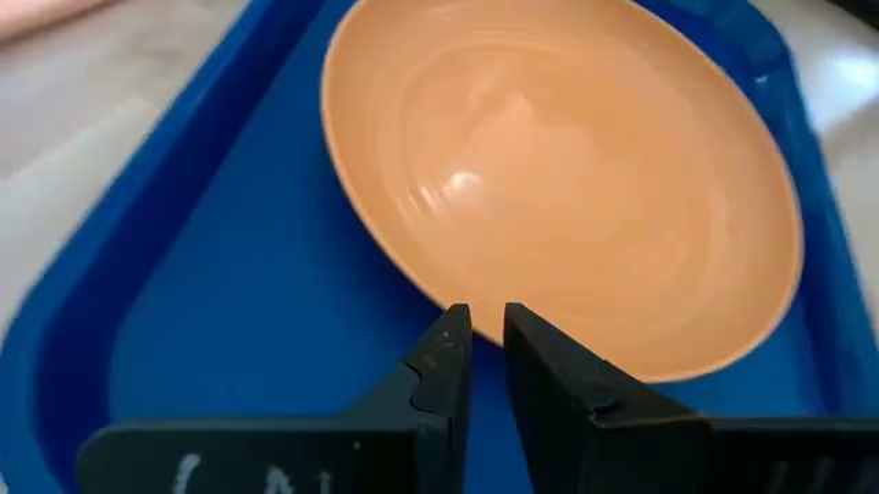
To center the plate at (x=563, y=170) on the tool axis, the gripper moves 58 millimeters right and 13 millimeters up.
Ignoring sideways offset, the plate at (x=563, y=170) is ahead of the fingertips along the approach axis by 157 millimeters.
